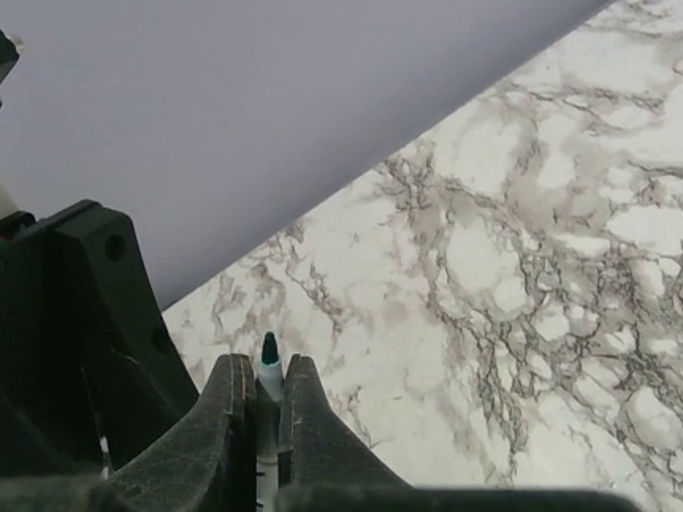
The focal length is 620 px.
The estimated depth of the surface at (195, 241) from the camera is 69 cm.
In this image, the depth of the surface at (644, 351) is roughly 39 cm.
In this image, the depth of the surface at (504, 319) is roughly 45 cm.
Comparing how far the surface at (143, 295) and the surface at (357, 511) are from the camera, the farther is the surface at (143, 295).
